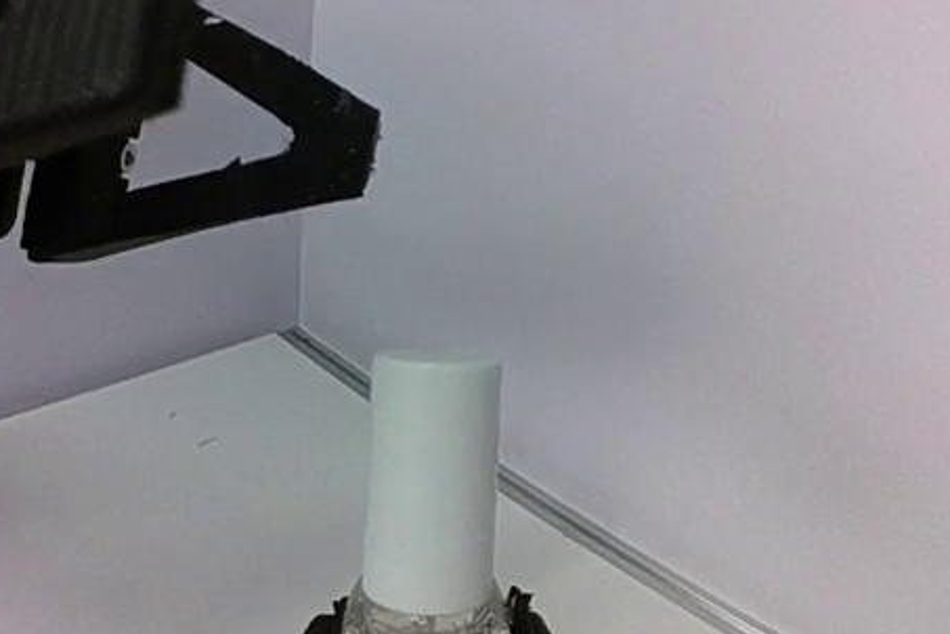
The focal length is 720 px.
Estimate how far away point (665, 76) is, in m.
0.53
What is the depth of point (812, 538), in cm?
50.8
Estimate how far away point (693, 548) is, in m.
0.59
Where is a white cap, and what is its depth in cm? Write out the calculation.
Pixel: (437, 404)
Edge pixels: (372, 483), (496, 487)
Apparent size = √((496 − 372)² + (487 − 483)²) = 124 px
Real size ≈ 1.5 cm
Depth = focal length × real size ÷ apparent size = 720 × 1.5 ÷ 124 = 8.7 cm
